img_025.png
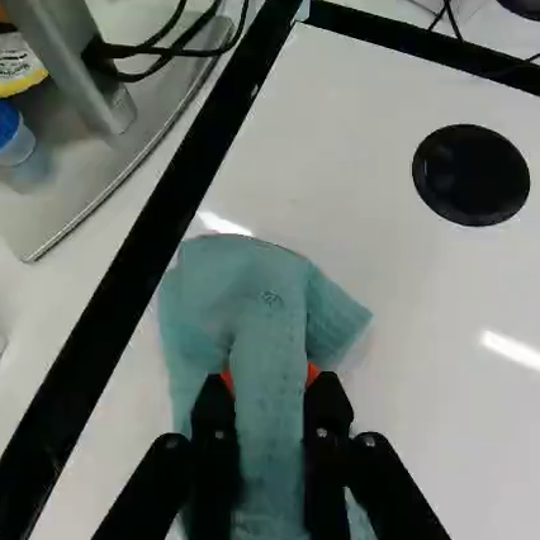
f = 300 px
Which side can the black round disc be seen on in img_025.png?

Right

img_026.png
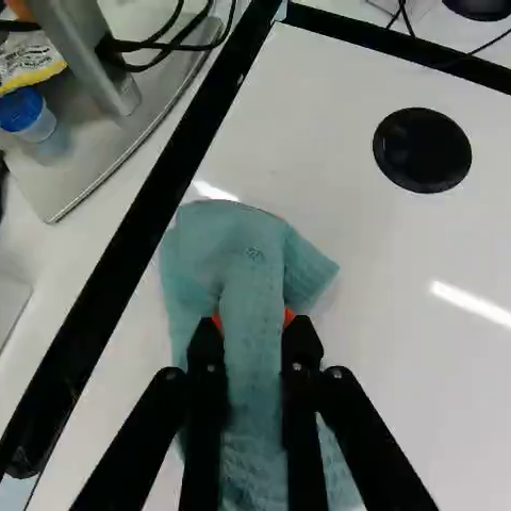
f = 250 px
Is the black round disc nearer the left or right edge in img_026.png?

Right

